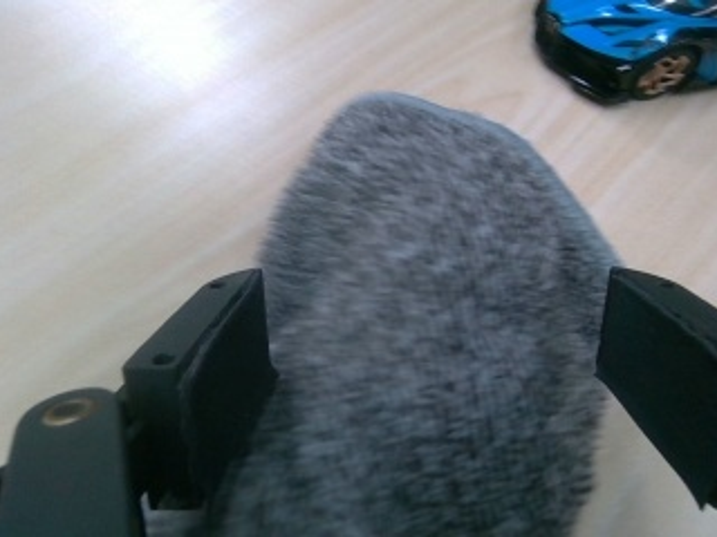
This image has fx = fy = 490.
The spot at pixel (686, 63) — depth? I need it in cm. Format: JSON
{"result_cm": 17}

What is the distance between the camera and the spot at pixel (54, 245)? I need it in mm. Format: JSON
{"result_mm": 159}

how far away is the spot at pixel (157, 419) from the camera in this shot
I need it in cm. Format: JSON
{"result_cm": 7}

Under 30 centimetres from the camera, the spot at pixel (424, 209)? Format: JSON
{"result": true}

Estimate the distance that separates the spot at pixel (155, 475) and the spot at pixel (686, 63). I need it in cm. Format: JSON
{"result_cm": 20}

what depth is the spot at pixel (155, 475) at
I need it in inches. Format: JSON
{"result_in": 3}

